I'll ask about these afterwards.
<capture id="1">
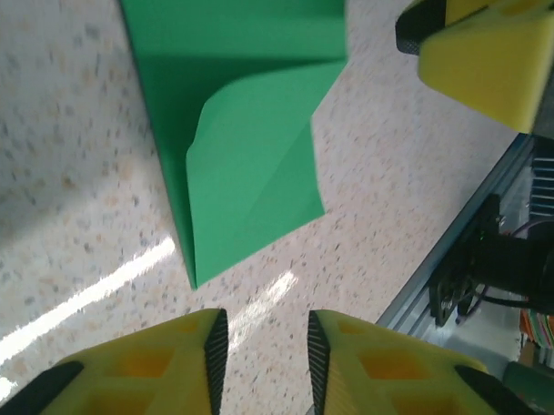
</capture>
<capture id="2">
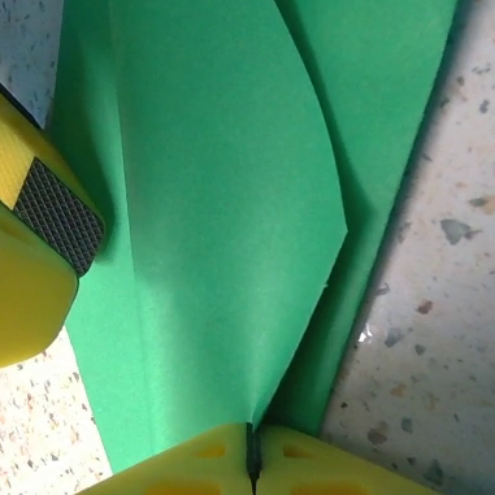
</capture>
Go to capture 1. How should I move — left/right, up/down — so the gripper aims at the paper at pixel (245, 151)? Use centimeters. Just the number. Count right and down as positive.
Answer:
-1.0, -2.0
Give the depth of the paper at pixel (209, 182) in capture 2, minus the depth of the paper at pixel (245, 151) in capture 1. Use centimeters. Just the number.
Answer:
-6.8
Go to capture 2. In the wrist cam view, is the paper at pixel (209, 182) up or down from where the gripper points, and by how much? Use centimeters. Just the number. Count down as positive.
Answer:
-4.6
